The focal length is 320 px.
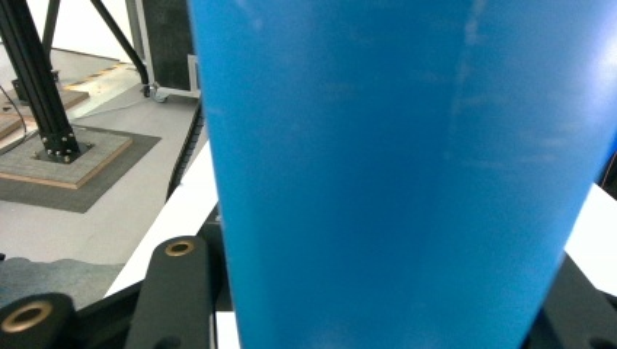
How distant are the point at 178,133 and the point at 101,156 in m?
0.441

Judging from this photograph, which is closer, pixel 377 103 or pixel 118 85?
pixel 377 103

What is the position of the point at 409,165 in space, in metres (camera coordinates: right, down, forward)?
(0.015, -0.001, 0.045)

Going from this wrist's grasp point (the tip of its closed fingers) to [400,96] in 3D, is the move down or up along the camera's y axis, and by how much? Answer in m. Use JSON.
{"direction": "up", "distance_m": 0.017}

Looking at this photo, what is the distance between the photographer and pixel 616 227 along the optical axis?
1.224 ft

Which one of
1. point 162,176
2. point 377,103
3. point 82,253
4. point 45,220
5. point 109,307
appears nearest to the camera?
point 377,103

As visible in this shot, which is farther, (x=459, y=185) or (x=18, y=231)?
(x=18, y=231)

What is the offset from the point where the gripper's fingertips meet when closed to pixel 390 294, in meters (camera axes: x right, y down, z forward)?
(0.006, 0.015, -0.056)

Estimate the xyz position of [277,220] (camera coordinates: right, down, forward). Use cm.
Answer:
(-0.5, 0.8, 5.3)

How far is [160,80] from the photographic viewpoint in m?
2.131

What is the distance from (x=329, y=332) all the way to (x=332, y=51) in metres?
0.053

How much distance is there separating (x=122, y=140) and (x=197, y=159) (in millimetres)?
1546

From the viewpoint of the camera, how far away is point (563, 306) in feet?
0.204

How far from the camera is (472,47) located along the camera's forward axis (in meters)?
0.038

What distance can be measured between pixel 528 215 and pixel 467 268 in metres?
0.013

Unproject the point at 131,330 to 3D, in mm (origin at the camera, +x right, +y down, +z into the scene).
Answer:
(-32, 29, 57)

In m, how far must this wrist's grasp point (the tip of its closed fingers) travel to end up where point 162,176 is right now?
1.572

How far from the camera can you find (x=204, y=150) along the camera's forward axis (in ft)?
1.358

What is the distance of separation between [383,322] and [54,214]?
156.0cm

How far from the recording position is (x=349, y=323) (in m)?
0.061

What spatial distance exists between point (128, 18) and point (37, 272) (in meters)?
2.643

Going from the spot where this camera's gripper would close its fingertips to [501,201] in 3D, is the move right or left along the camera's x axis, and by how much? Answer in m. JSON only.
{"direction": "right", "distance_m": 0.020}

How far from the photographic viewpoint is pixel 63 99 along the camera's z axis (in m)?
2.040

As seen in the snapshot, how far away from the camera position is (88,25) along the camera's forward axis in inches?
110.51

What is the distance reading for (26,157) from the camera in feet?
4.798

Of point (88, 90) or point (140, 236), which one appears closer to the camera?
point (140, 236)

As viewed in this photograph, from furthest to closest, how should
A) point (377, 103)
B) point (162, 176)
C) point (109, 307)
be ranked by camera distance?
point (162, 176) → point (109, 307) → point (377, 103)
